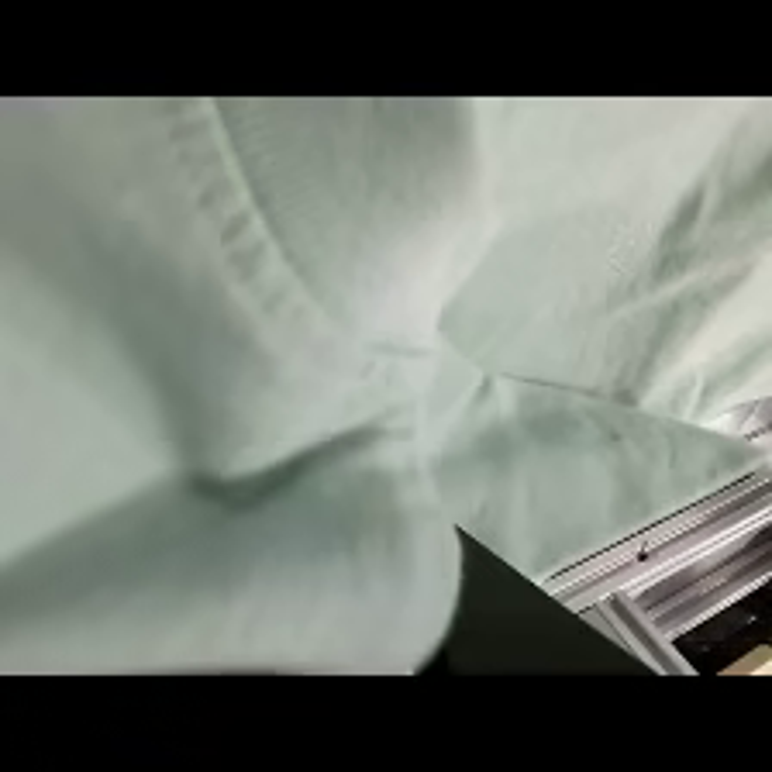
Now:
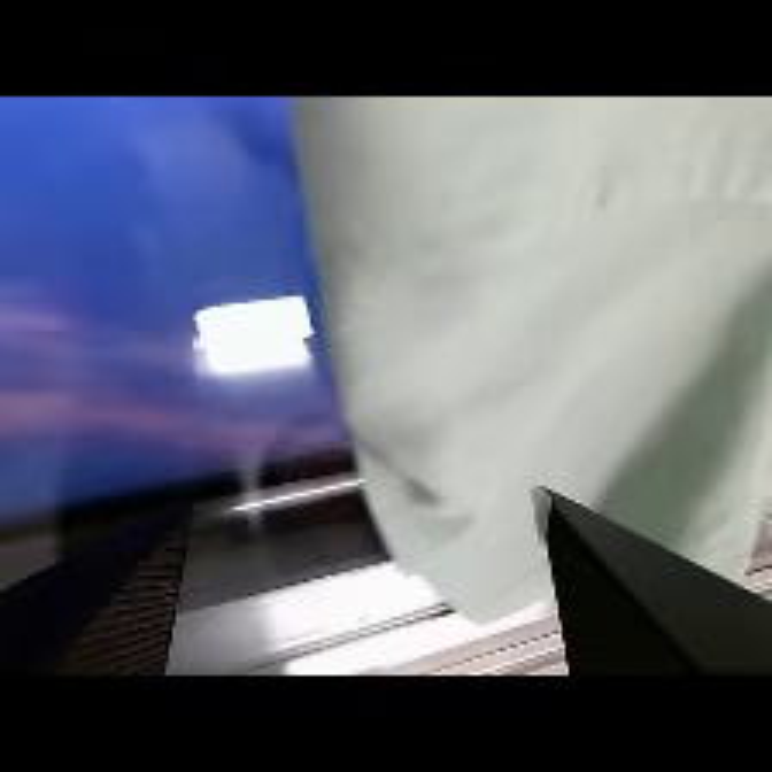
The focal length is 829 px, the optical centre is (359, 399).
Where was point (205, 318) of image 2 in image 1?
out of view
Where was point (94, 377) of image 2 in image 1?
out of view
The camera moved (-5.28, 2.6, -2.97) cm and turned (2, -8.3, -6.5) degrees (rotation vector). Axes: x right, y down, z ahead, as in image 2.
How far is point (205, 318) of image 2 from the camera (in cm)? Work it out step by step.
Match in image 1: out of view, so can't triangulate
Depth ~ 20.7 cm
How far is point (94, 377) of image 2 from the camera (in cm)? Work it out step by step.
Match in image 1: out of view, so can't triangulate
Depth ~ 21.0 cm
